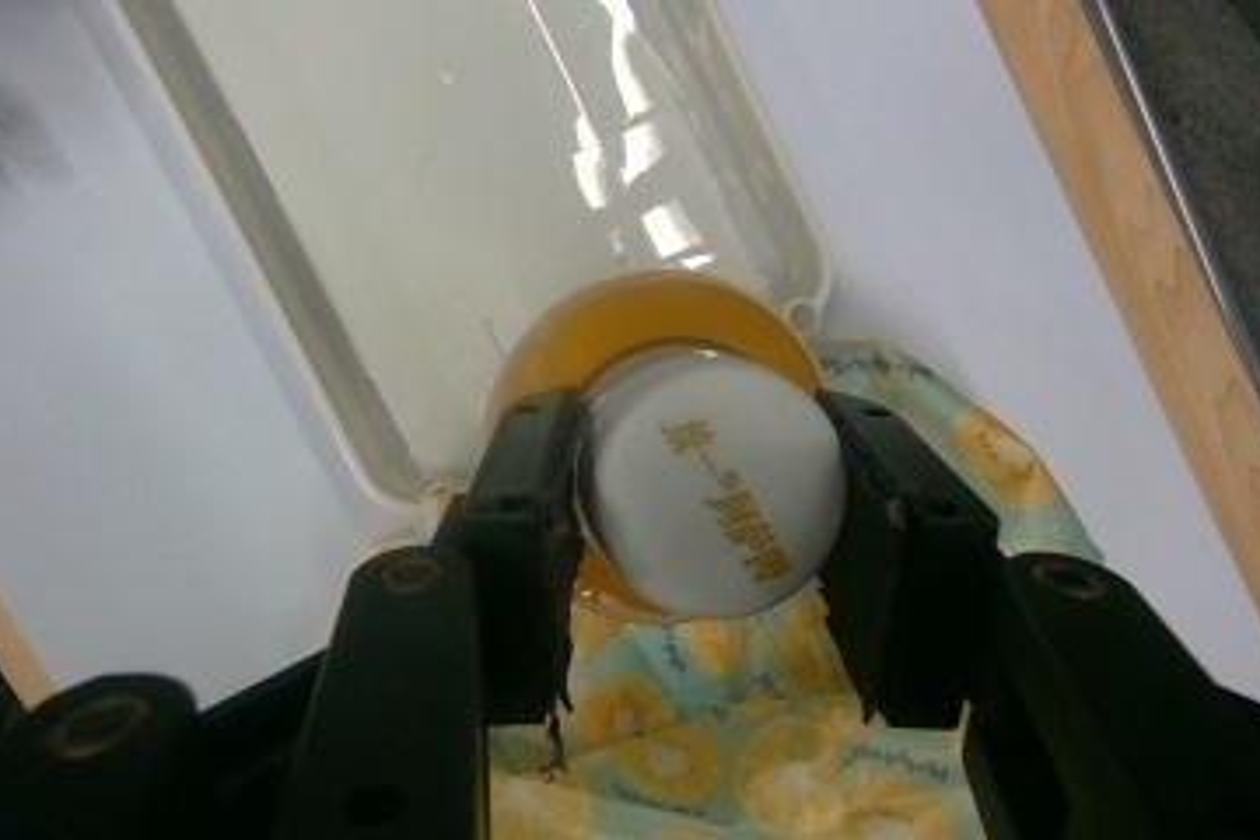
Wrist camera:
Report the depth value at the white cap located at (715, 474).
9.2 cm
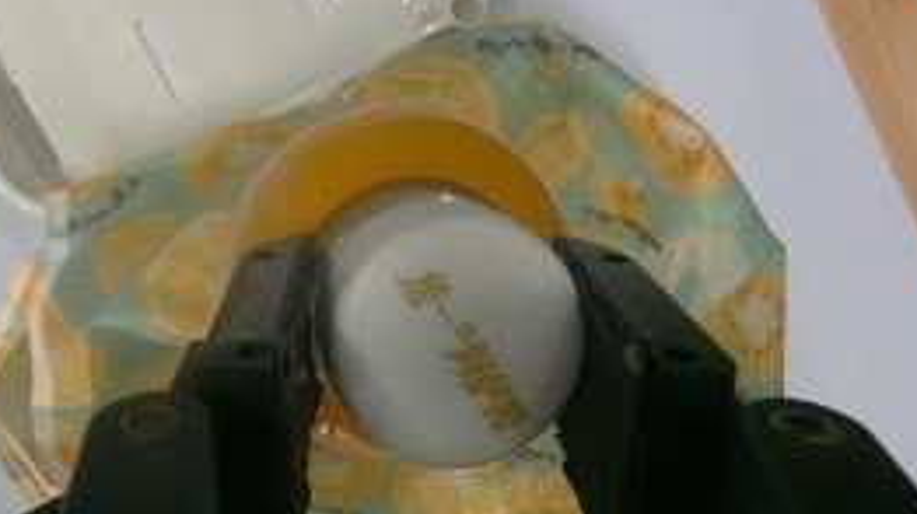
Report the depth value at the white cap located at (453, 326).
9.1 cm
